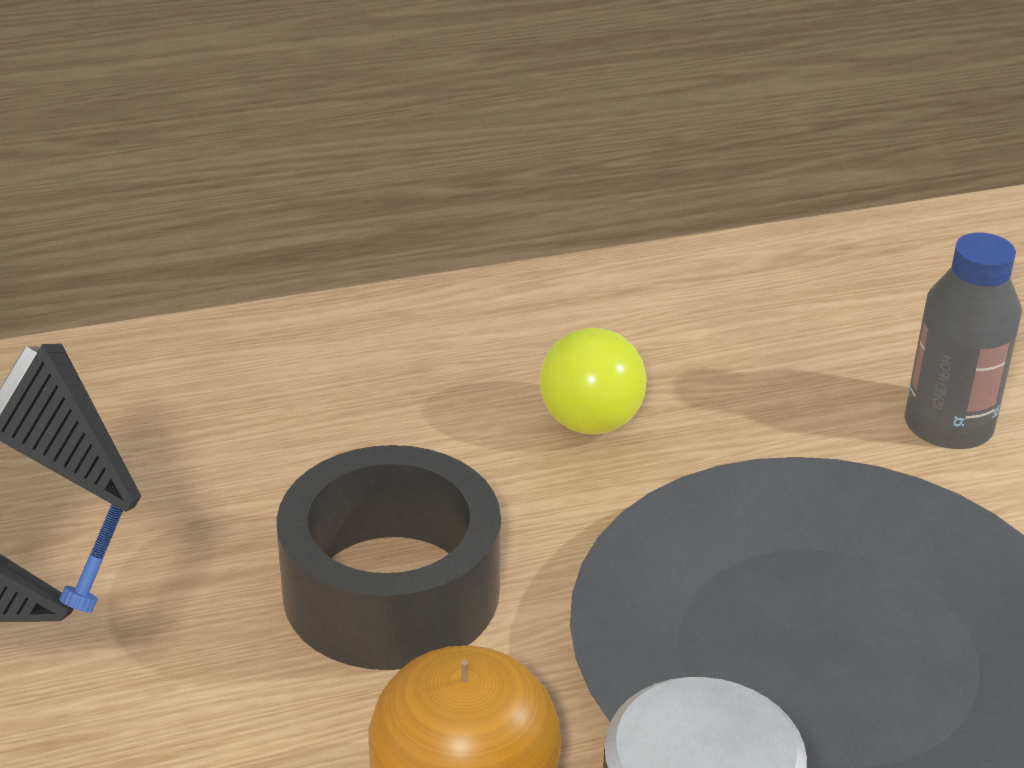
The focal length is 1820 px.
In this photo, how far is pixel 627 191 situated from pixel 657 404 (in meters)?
1.435

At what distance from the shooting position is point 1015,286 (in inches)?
43.19

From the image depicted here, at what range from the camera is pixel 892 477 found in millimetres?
924

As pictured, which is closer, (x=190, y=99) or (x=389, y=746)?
(x=389, y=746)

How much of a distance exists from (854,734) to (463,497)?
0.211 meters

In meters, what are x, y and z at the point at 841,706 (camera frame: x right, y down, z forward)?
(0.149, 0.146, 0.823)

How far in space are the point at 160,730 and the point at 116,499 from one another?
0.232 metres

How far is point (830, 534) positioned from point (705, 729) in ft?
0.849

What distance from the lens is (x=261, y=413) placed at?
0.989 m

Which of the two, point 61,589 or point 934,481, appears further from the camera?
point 934,481

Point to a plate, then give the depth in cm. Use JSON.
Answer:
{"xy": [818, 608], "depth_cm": 87.2}

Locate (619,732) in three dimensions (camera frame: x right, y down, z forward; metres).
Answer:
(0.040, 0.128, 0.670)

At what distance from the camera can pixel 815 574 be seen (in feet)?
2.922

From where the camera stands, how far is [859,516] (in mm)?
914

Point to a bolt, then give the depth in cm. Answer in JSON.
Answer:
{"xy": [81, 591], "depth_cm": 61.8}

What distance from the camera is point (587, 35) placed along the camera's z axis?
2.760 meters

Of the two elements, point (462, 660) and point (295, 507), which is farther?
point (295, 507)

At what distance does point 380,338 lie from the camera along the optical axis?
1.045 m

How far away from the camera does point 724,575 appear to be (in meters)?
0.889
